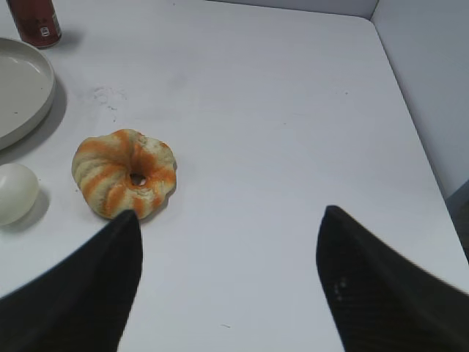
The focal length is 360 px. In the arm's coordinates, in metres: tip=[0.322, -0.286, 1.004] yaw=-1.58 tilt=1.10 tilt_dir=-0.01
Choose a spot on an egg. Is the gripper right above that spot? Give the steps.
Egg: at (16, 193)
Spot straight below the gripper: below the image
Offset right in the image ≈ -0.198 m
Offset up in the image ≈ 0.138 m
Image right, in the arm's axes = (cos(yaw), sin(yaw)) = (cos(-1.58), sin(-1.58)) = (-0.009, -1.000)
Image up, in the arm's axes = (-sin(yaw), cos(yaw)) = (1.000, -0.009)
Move = offset right × image right + offset up × image up = -0.198 × (-0.009, -1.000) + 0.138 × (1.000, -0.009) = (0.140, 0.197) m
New position = tip + move = (0.322, -0.286) + (0.140, 0.197) = (0.462, -0.089) m
Length of the move = √(0.140² + 0.197²) = 0.242 m
Lined up (within 0.02 m)? 0.242 ≥ 0.02, so no
